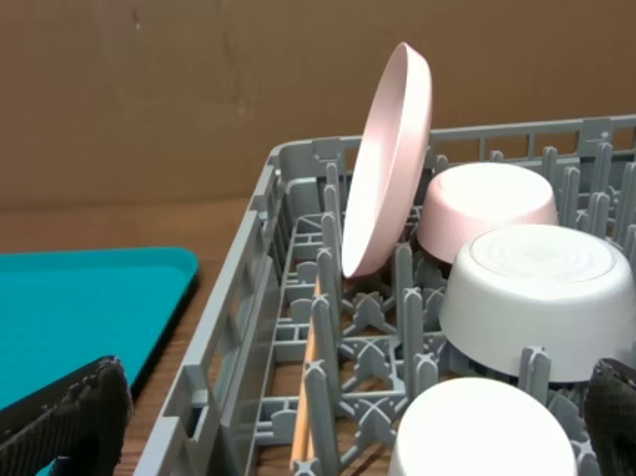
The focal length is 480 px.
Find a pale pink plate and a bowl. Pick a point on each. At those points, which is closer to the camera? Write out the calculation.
Pale pink plate: pixel (391, 185), depth ~ 29.2 cm
Bowl: pixel (542, 286), depth ~ 24.9 cm
Depths: 24.9 < 29.2
Closer: bowl
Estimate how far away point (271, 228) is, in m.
0.408
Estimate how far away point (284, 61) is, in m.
0.563
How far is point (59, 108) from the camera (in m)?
0.592
